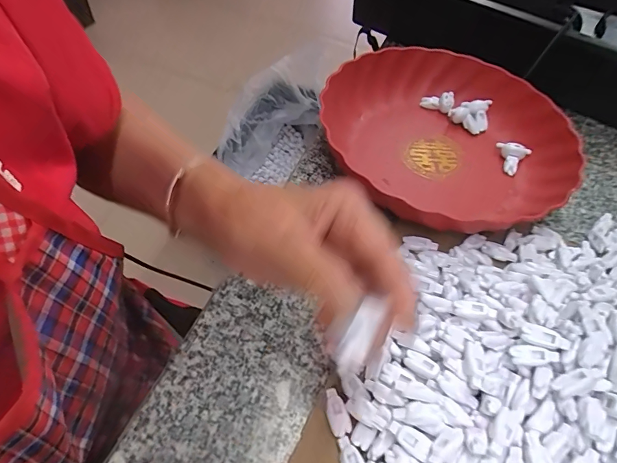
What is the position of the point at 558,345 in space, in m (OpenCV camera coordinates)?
(0.160, 0.073, 0.249)

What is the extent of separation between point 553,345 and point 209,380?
22.5 cm

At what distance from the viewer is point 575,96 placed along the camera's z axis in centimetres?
55.4

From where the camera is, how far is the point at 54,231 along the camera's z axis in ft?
0.650

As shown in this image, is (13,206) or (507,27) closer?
(13,206)

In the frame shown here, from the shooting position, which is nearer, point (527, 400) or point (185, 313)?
point (527, 400)

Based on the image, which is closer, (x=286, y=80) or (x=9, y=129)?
(x=9, y=129)

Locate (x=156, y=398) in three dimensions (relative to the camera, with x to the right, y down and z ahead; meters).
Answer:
(-0.098, 0.108, 0.264)

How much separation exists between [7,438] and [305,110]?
1229 millimetres

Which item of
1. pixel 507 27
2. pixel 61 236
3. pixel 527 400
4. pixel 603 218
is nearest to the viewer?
pixel 61 236

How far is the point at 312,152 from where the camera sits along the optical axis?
0.406 meters

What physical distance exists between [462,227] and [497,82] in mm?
224

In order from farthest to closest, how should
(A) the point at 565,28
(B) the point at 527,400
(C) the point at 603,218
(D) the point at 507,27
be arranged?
(D) the point at 507,27, (A) the point at 565,28, (C) the point at 603,218, (B) the point at 527,400

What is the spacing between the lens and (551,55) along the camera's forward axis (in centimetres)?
49.8

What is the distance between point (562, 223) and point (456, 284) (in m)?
0.158

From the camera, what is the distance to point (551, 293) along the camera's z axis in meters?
0.281

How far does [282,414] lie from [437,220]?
18.1 cm

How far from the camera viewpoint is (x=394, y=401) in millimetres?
249

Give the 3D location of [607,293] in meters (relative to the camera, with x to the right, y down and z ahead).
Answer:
(0.221, 0.046, 0.285)

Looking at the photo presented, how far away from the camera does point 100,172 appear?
0.313 m

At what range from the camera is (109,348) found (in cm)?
23.9

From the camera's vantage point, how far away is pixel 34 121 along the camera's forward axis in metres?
0.201

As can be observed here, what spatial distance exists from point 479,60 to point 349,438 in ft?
1.353
